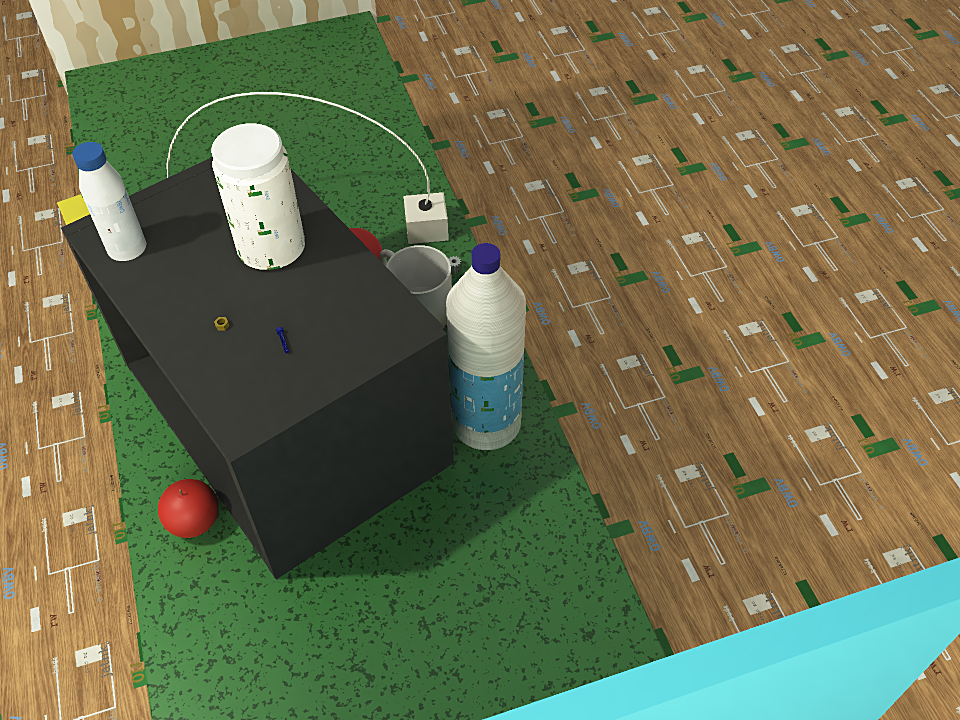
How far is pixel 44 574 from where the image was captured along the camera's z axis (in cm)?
210.2

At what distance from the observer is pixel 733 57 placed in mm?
3144

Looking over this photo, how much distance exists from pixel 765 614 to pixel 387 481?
1.16 metres

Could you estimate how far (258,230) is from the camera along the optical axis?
1.05m

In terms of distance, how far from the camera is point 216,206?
1.17 meters

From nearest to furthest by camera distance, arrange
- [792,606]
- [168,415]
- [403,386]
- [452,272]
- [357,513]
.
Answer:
[403,386]
[357,513]
[168,415]
[452,272]
[792,606]

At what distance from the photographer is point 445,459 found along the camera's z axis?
1.24 metres

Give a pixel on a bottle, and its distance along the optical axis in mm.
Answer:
(108,203), 1052 mm

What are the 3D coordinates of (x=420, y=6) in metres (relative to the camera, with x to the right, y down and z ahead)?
(-0.196, -1.163, 3.323)

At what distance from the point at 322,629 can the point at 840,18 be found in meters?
2.89

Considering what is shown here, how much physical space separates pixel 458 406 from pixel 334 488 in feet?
0.63

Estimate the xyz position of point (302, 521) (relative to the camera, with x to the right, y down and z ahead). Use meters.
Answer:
(-0.196, 0.178, 1.115)

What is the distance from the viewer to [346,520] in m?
1.18

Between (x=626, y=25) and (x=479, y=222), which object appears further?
(x=626, y=25)

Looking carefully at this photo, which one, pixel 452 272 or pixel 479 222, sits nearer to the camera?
pixel 452 272

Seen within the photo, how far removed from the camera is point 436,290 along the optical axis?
4.331ft

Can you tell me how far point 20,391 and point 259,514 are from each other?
159.1 centimetres

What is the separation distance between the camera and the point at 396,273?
54.41 inches
